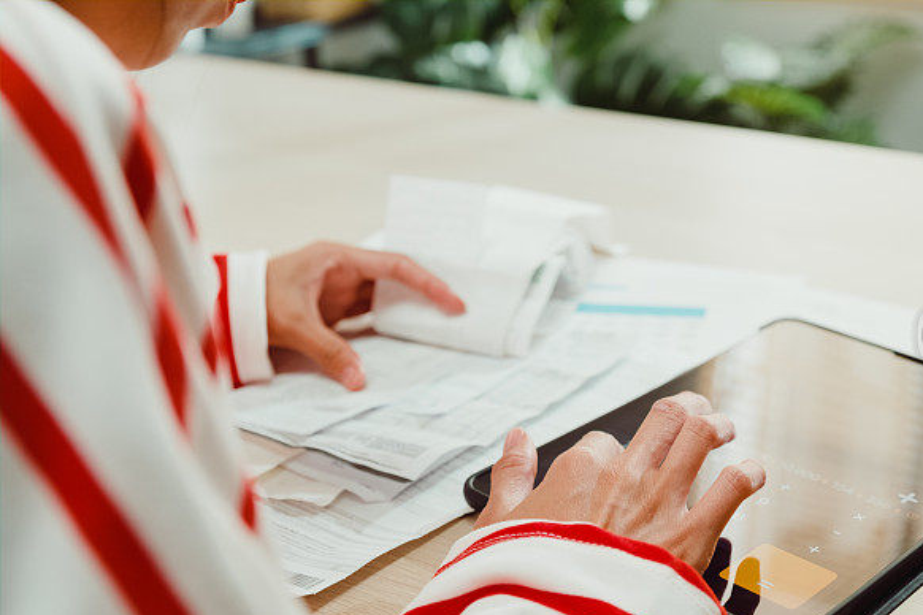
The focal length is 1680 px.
Of the tablet screen and the crumpled receipt near x=484, y=259, the one in front from the camera's view is the tablet screen.
As the crow flies, the tablet screen near x=847, y=462 to the crumpled receipt near x=484, y=259 is 28.2 cm.
